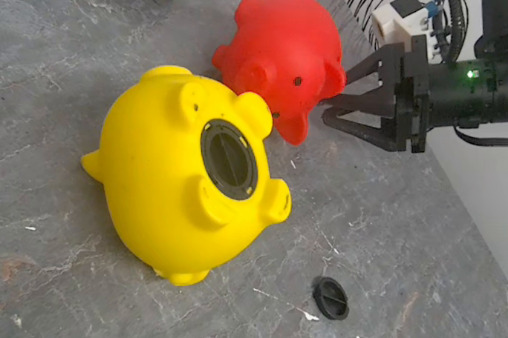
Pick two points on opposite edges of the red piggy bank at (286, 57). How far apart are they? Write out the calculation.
Physical size ≈ 11.6 cm
Opposite edges: (236, 10), (329, 97)
Size in pixels = √((329 - 236)² + (97 - 10)²) = 127 px
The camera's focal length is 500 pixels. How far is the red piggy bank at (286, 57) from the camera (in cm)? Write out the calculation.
Depth = focal length × physical size / size in pixels = 500 × 11.6 / 127 = 45.7 cm
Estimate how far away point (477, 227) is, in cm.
69.0
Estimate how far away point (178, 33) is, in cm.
47.8
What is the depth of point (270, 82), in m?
0.432
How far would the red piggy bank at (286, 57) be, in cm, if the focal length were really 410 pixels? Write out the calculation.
Depth = focal length × physical size / size in pixels = 410 × 11.6 / 127 = 37.4 cm
